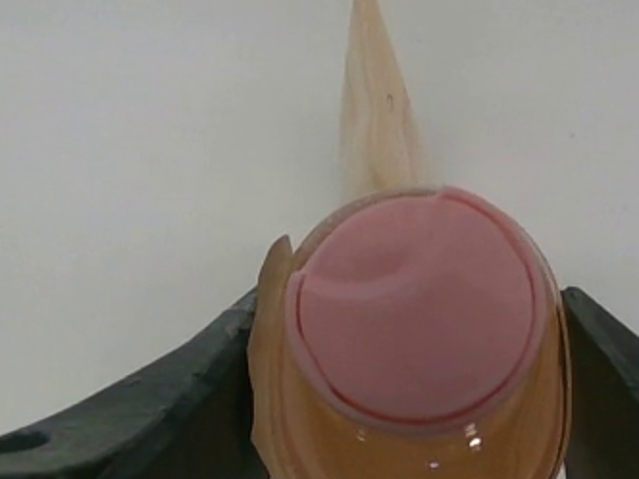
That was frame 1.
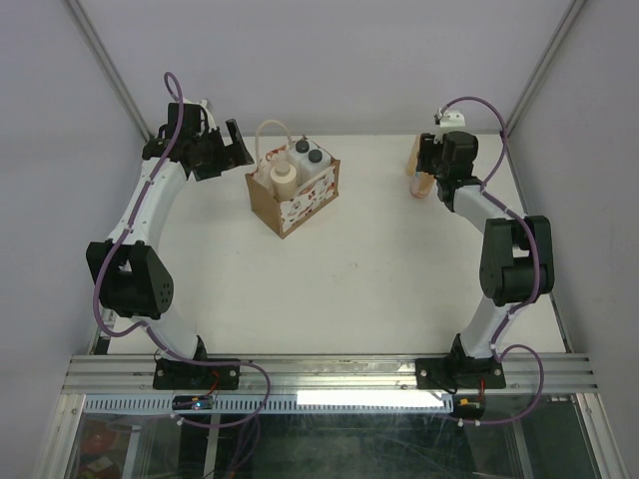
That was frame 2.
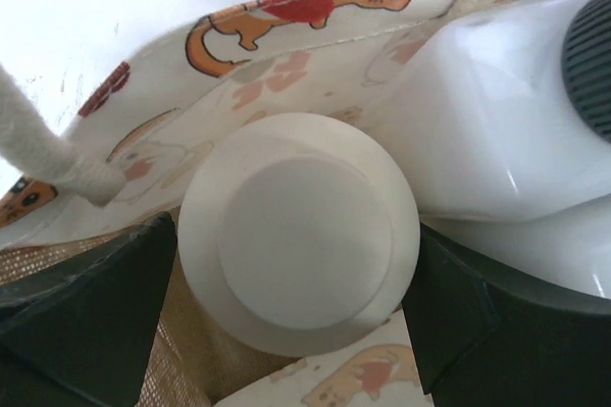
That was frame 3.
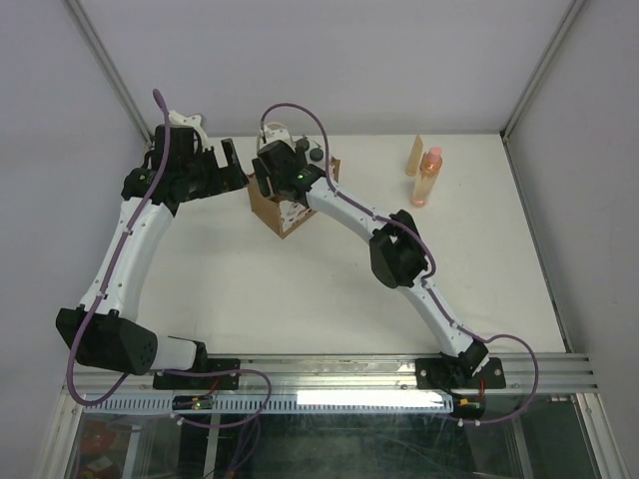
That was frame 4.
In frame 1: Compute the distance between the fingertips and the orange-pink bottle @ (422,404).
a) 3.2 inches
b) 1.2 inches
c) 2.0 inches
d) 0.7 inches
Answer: c) 2.0 inches
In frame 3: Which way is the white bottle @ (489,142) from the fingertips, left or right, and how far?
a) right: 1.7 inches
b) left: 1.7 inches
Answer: a) right: 1.7 inches
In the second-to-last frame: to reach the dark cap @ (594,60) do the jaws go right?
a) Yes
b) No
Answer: a) Yes
